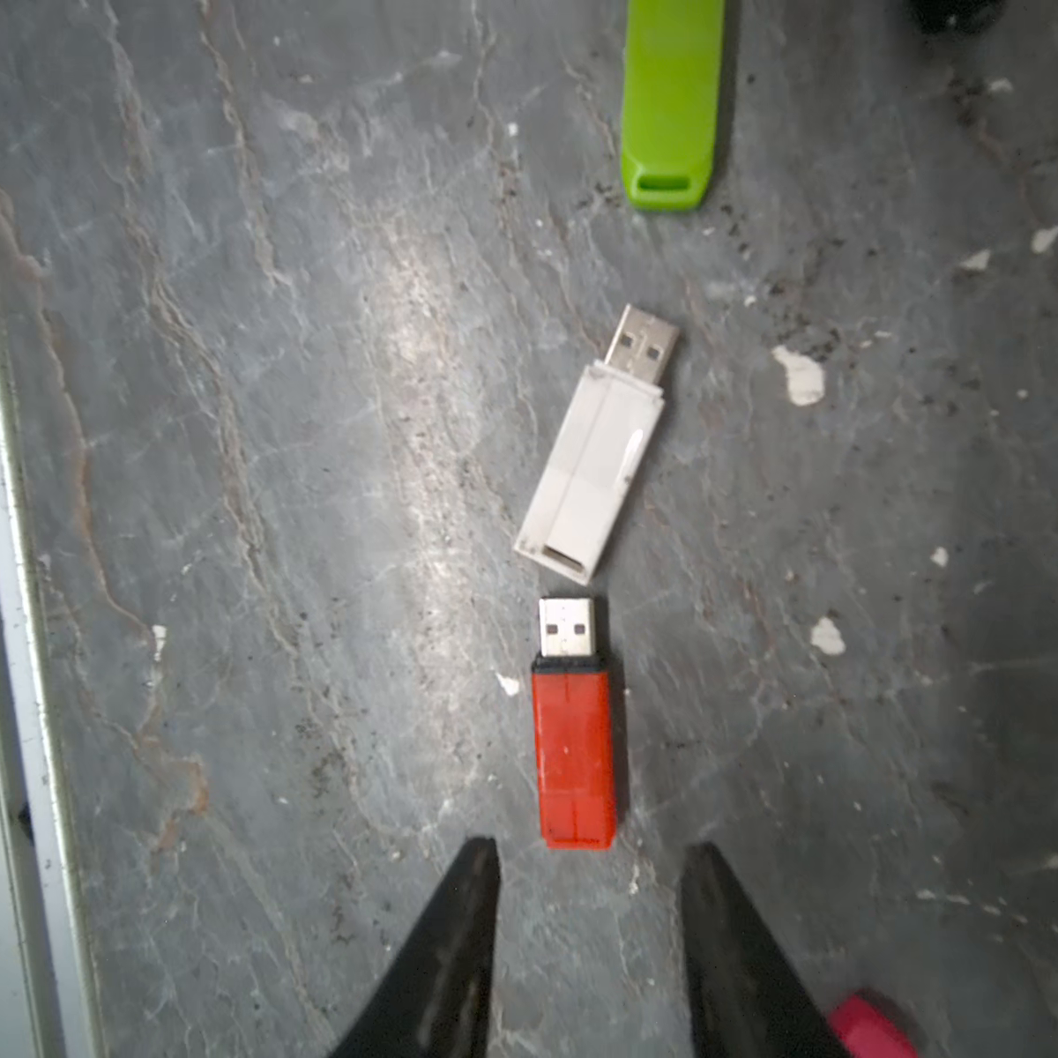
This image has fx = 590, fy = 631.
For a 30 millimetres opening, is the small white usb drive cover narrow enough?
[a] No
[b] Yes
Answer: b
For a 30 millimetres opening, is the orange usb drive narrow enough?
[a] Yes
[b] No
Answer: a
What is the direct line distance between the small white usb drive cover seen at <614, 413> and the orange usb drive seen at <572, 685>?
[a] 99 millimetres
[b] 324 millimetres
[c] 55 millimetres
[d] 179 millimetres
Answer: c
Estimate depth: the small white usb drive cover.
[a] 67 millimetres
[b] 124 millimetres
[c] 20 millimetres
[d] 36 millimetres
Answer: b
